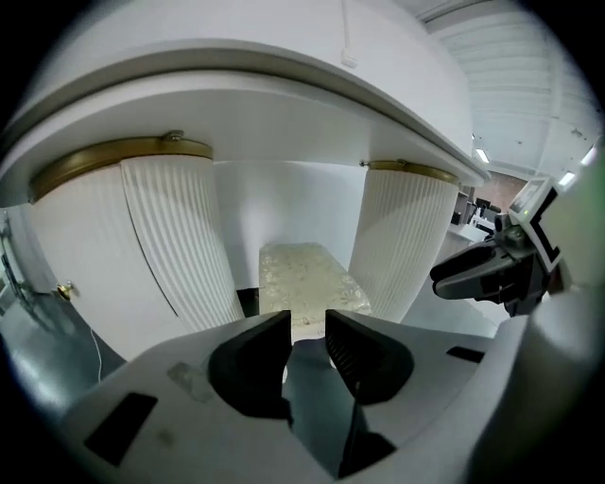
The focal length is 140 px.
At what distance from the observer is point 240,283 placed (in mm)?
788

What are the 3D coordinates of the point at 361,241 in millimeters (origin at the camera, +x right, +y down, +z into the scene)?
(179, 0, 431)

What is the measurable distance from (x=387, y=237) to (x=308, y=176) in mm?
441

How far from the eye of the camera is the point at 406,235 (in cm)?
32.4

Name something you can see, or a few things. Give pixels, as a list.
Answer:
- stool (306, 279)

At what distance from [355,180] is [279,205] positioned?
40.2 cm

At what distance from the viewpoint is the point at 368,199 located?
15.00 inches

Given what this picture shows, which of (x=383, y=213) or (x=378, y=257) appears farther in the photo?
(x=378, y=257)

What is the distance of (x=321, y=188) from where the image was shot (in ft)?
2.177

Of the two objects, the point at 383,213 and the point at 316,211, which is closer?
the point at 383,213

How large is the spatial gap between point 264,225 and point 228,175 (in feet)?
0.905

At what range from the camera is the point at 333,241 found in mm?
818

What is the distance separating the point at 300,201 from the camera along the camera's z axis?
66.3 centimetres

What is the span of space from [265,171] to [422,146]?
0.559 metres

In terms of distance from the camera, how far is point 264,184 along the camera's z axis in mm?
583

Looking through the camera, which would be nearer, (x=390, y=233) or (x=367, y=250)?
(x=390, y=233)

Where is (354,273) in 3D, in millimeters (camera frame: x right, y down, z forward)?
(182, 117, 495)

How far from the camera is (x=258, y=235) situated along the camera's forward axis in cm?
68.0
